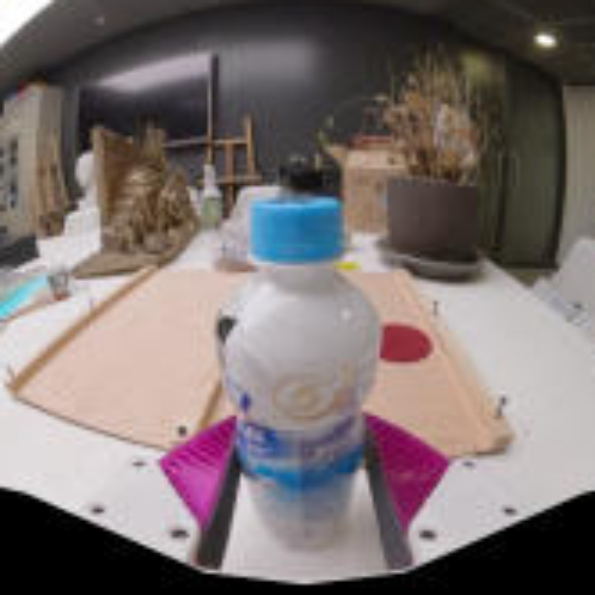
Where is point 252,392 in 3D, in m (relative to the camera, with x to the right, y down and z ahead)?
(-0.013, 0.028, 0.090)

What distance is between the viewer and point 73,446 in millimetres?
214

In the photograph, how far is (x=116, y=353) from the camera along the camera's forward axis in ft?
1.195

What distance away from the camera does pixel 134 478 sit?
0.081 metres

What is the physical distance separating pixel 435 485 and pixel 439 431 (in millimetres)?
194

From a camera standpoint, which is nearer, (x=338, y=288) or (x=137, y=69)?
(x=338, y=288)

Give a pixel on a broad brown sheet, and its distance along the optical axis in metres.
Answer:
[155, 349], 0.378 metres

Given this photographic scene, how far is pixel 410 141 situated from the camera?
617 millimetres

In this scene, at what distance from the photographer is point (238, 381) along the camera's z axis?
0.301 feet

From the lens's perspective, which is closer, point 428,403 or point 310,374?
point 310,374

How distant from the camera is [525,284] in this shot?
264.2 cm

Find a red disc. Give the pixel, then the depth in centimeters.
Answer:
(406,345), 38.1 centimeters

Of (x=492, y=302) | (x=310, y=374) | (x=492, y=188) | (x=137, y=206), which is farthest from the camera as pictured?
(x=492, y=188)

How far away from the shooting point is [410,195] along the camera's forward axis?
0.588m

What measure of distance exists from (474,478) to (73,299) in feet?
2.332

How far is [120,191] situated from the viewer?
0.779m

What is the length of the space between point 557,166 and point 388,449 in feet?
14.141

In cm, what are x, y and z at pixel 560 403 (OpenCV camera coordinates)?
(30.9, 12.5, 24.9)

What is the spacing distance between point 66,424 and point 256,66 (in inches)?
112.34
